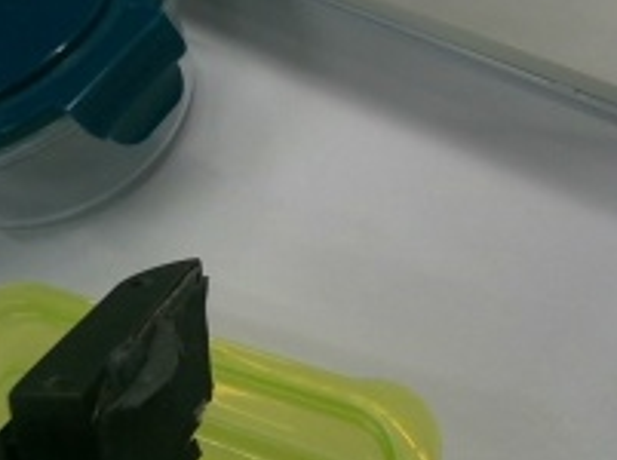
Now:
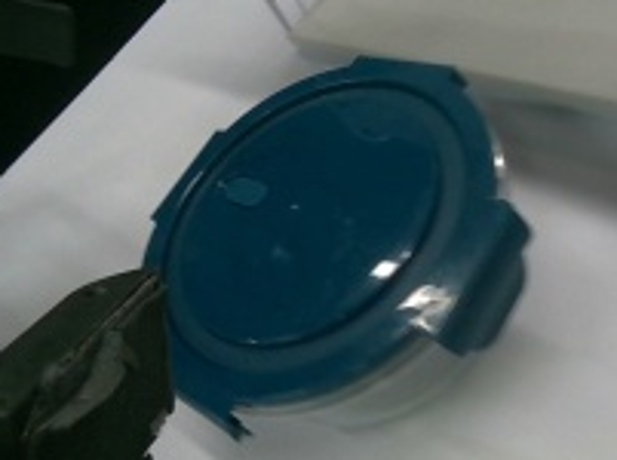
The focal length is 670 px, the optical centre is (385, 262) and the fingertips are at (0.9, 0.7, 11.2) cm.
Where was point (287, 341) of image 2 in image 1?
out of view
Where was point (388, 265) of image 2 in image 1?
[46, 56]
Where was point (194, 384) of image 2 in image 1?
out of view
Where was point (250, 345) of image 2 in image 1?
out of view
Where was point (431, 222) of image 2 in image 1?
[94, 24]
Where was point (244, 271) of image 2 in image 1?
out of view
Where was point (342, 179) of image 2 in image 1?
out of view
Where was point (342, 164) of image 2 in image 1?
out of view
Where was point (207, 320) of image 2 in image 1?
out of view
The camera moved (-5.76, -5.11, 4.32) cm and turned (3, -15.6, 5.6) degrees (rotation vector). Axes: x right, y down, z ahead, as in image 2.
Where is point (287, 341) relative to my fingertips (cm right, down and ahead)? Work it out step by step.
In image 1: out of view, so can't triangulate
Depth ≈ 21.5 cm
Right of the camera = (x − centre x) × depth / focal length = (287 − 385) × 21.5 / 670 = -3.1 cm
Down from the camera = (y − centre y) × depth / focal length = (341 − 262) × 21.5 / 670 = 2.5 cm
From the fingertips = (right, down, depth) − fingertips = (-3.1, 2.5, 21.5) − (0.9, 0.7, 11.2) = (-4.0, 1.8, 10.3) cm
Between the fingers? no
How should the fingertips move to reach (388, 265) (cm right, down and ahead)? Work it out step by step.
In image 1: (46, 56)
Lens distortion: small
Without the rotation = (46, 56) rotated by (-3, 15.6, -5.6) degrees = (240, 133)
Disparity in x = 240 − 388 = -148 px
Pixels from centre = 240 − 385 = -145 px
Depth = (focal length × move right − pixels from centre × move ahead) / disparity = (670 × (-5.76) − (-145) × 4.32) / (-148) = (-3859.2 − (-626.4)) / (-148) = -3232.8 / (-148) = 21.8 cm
Right of the camera = (x − centre x) × depth / focal length = (388 − 385) × 21.8 / 670 = 0.1 cm
Down from the camera = (y − centre y) × depth / focal length = (265 − 262) × 21.8 / 670 = 0.1 cm
From the fingertips = (right, down, depth) − fingertips = (0.1, 0.1, 21.8) − (0.9, 0.7, 11.2) = (-0.8, -0.6, 10.6) cm
Between the fingers? no
